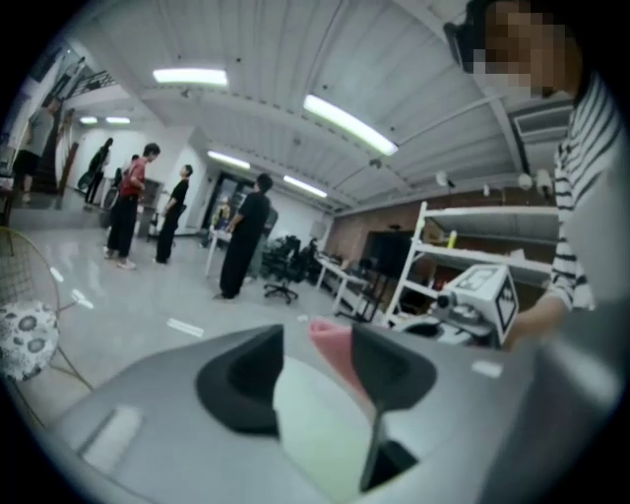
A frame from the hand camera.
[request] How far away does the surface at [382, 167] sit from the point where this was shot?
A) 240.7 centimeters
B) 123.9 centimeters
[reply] A
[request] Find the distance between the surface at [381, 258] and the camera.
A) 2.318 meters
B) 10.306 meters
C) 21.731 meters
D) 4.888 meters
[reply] A
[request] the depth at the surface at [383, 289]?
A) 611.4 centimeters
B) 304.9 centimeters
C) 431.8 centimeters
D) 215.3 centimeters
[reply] D
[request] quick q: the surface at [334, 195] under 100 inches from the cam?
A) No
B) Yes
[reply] A
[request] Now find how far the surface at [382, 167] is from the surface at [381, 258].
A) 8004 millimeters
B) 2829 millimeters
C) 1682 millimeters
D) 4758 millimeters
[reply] C
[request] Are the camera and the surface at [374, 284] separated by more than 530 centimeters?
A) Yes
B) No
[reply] B
